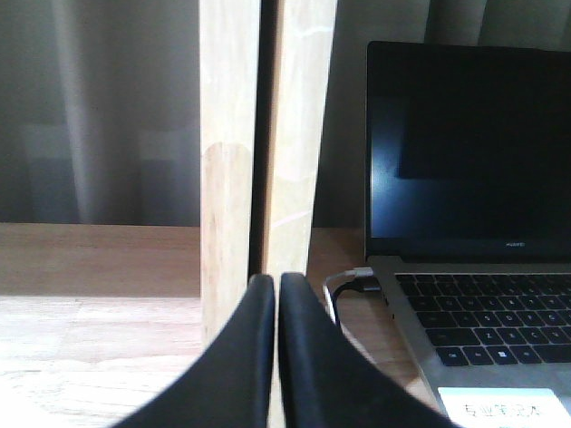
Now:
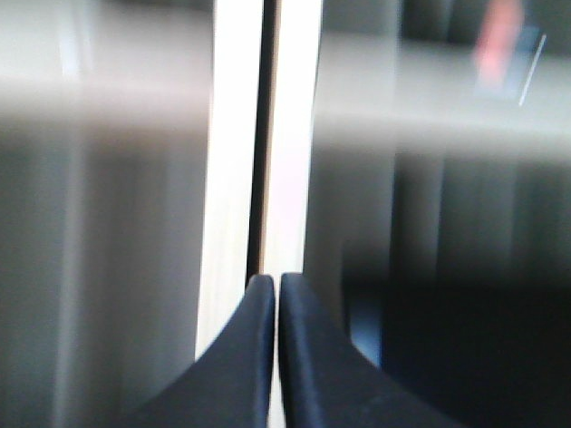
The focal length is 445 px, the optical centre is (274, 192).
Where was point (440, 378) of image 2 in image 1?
[462, 158]
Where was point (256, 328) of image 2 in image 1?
on the gripper
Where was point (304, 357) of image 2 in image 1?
on the gripper
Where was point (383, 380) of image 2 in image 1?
on the gripper
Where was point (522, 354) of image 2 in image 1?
[555, 135]
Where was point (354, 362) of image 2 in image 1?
on the gripper
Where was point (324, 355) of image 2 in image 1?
on the gripper
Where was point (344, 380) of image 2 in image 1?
on the gripper
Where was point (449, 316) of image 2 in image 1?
[483, 95]
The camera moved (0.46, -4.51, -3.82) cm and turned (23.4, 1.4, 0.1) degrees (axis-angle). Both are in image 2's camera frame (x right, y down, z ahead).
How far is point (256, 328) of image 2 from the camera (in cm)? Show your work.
Match in image 1: it moves with the camera, so can't triangulate
Estimated depth ≈ 8.7 cm
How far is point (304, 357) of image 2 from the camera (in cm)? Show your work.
Match in image 1: it moves with the camera, so can't triangulate
Estimated depth ≈ 7.7 cm
